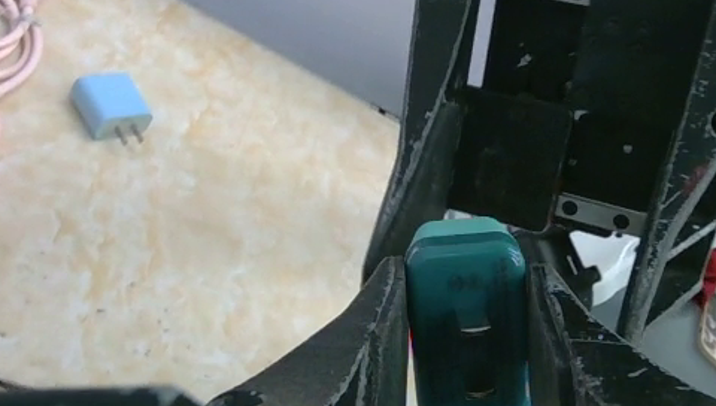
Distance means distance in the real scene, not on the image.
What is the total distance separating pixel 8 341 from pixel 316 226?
0.820ft

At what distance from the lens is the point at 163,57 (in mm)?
617

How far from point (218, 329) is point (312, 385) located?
425mm

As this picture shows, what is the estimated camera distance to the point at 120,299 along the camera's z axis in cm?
46.8

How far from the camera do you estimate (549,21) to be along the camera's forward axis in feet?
0.711

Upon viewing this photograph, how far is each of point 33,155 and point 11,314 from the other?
12.3 centimetres

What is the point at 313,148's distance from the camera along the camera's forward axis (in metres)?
0.652

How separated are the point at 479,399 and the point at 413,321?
0.023 m

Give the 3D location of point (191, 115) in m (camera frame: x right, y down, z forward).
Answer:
(-0.141, -0.076, 0.594)

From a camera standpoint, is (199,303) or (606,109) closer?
(606,109)

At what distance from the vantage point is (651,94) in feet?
0.643

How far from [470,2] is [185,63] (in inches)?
18.33

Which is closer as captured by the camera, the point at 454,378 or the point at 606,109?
the point at 454,378

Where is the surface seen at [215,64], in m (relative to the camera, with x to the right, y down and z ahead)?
(-0.132, -0.132, 0.647)

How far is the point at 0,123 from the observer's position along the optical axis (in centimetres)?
46.7

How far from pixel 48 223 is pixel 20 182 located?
0.035m

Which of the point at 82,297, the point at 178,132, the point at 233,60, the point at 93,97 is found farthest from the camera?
the point at 233,60

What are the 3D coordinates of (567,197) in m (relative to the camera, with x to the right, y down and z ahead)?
(0.074, -0.002, 0.218)

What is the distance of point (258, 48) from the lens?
0.696 metres

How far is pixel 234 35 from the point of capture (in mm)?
687

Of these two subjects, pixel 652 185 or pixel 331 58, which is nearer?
pixel 652 185

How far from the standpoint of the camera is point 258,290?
52.7cm

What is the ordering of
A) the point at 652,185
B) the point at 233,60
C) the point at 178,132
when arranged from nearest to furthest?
the point at 652,185 < the point at 178,132 < the point at 233,60
